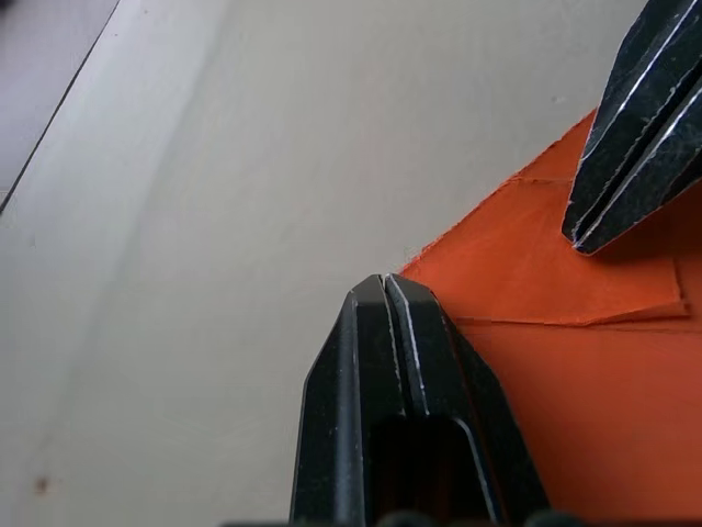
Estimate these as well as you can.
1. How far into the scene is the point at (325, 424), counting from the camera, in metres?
0.059 metres
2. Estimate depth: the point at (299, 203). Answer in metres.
0.122 metres
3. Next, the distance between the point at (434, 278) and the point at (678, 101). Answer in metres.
0.055 metres
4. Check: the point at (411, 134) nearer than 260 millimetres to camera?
yes
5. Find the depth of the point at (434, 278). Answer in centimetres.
10.1 centimetres
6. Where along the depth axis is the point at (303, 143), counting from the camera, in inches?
5.2 inches
